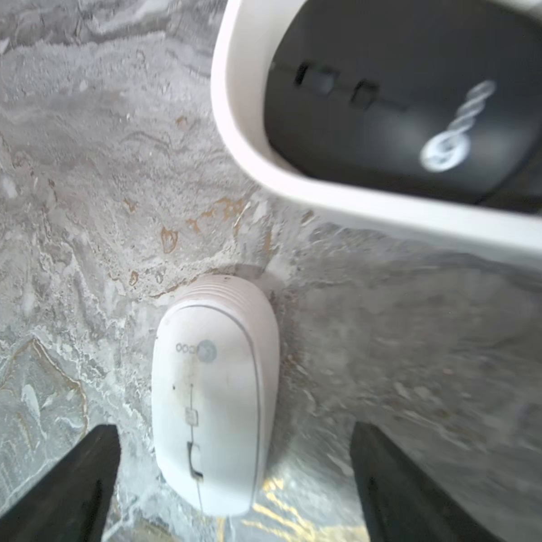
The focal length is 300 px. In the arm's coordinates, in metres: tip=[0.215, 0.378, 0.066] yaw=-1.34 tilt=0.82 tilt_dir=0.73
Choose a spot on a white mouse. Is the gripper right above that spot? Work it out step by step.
White mouse: at (210, 357)
Going straight down, the gripper lands at: (290, 409)
Gap right in the image ≈ -0.025 m
Gap up in the image ≈ 0.022 m
Image right, in the arm's axes = (cos(yaw), sin(yaw)) = (cos(-1.34), sin(-1.34)) = (0.229, -0.973)
Image up, in the arm's axes = (-sin(yaw), cos(yaw)) = (0.973, 0.229)
Move = gap right · image right + gap up · image up = -0.025 · (0.229, -0.973) + 0.022 · (0.973, 0.229) = (0.016, 0.029) m
New position = tip + move = (0.215, 0.378) + (0.016, 0.029) = (0.231, 0.407) m
Length of the move = √(0.016² + 0.029²) = 0.033 m
Lined up (within 0.02 m)? 0.033 ≥ 0.02, so no
